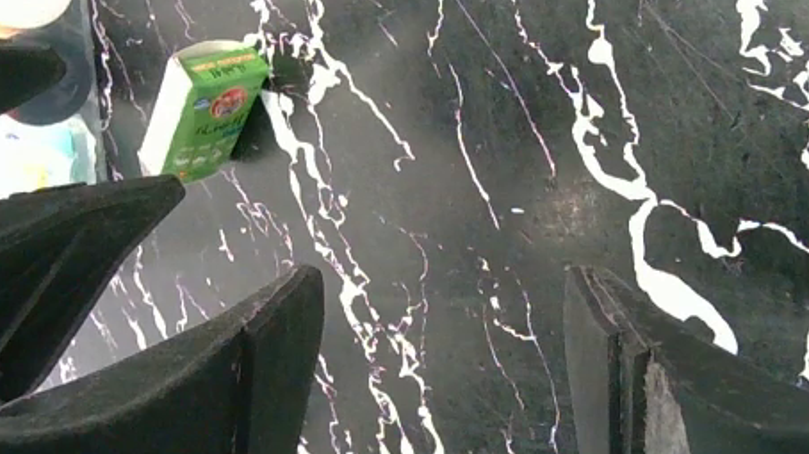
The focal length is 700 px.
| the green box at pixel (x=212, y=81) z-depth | 9.8 inches. |
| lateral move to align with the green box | Left by 3.4 inches. |
